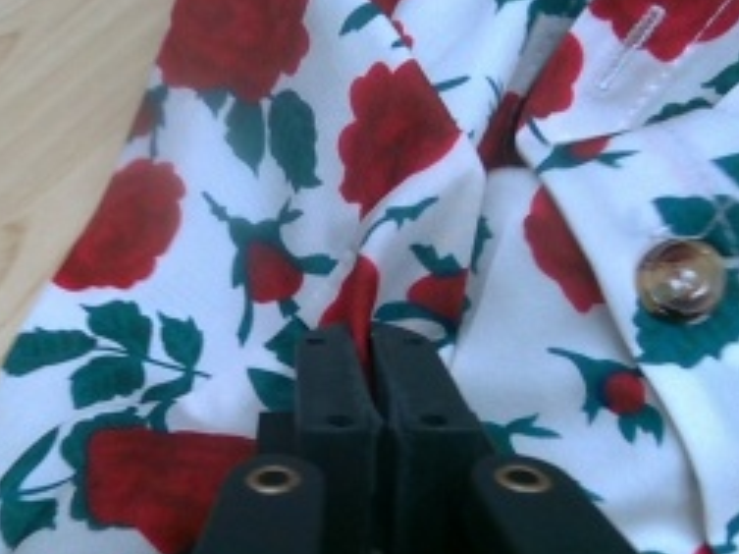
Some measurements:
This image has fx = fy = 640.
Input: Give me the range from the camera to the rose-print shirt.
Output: 13.3cm.
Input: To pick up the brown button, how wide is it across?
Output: 1.4cm.
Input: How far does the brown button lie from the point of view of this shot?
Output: 10.2cm.
